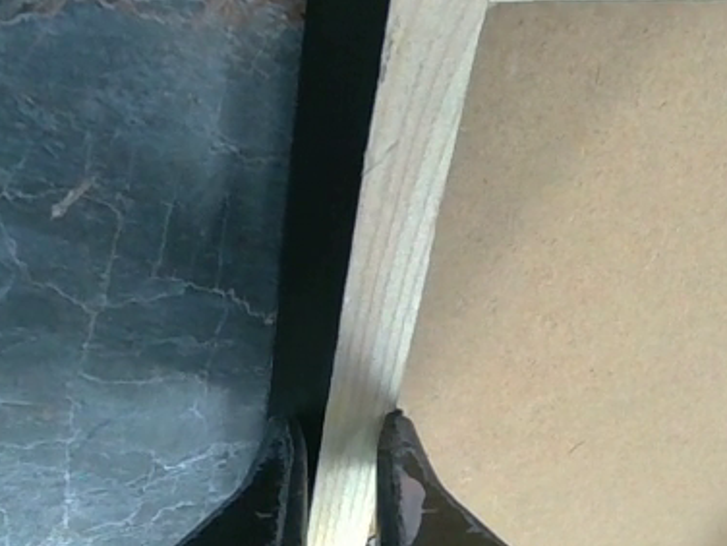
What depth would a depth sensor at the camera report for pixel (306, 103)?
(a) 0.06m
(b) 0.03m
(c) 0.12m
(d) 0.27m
c

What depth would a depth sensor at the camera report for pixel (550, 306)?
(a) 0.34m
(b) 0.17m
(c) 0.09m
b

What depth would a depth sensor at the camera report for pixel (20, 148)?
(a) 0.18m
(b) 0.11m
b

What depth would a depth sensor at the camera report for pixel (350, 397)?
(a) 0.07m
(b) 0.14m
b

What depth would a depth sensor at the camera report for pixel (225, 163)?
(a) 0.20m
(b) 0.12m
b

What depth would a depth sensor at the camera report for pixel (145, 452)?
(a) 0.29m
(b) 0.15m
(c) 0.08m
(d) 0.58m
b

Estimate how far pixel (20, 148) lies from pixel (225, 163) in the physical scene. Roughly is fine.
0.03m

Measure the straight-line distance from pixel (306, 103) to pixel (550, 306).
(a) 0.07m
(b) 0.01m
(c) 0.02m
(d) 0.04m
a

